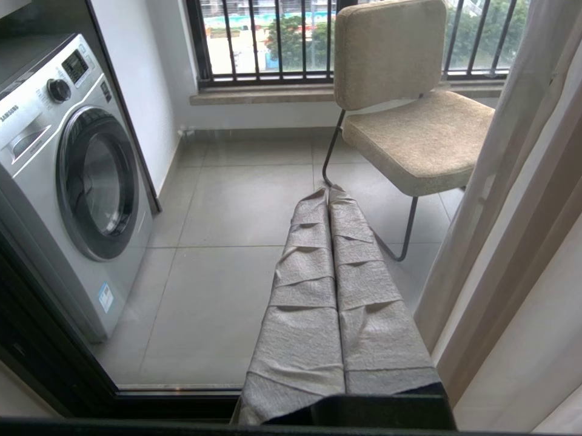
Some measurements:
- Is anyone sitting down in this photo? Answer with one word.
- No
- How far from the surface at <464, 155> is the washing machine located at <57, 182>? Round it.
- 1.1 metres
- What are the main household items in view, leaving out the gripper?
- Washing machine, chair, curtain
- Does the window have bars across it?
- Yes, there are dark vertical bars across the window.
